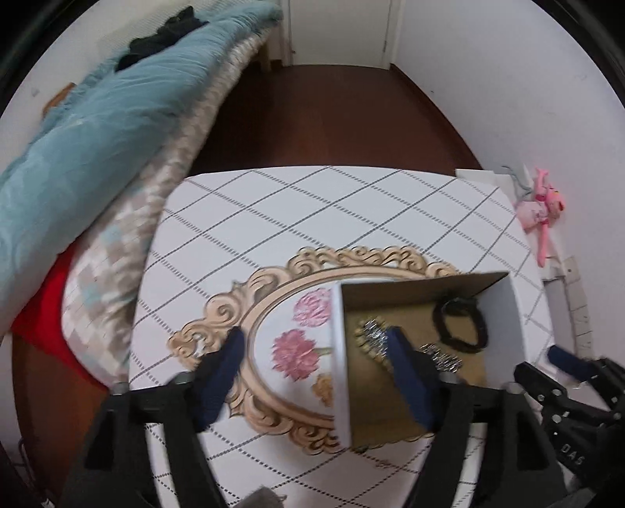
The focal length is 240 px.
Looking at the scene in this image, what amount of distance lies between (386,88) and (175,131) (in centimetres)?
159.1

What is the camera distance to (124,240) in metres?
0.26

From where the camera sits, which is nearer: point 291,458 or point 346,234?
point 291,458

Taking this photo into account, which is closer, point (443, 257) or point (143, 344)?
point (143, 344)

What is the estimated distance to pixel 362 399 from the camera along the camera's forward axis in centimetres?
19.2

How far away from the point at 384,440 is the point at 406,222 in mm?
235

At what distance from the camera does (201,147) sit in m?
0.43

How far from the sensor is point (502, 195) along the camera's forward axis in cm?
30.8

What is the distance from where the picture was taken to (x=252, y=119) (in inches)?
42.53

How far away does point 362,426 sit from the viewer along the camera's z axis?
0.18 m

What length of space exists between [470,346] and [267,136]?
1.13m

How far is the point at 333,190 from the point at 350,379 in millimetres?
219

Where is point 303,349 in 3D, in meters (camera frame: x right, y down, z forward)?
(-0.010, 0.078, 0.213)

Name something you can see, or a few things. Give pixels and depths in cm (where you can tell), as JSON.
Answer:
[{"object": "teal quilt", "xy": [97, 130]}, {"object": "jewelry", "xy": [373, 335], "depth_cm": 21.2}, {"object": "ornate floral tray", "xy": [281, 343], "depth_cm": 21.5}]

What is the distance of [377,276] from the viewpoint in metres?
0.24

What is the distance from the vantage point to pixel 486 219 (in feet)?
0.93

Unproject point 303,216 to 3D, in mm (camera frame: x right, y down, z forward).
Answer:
(-13, -56, 275)

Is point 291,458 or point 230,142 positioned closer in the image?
point 291,458
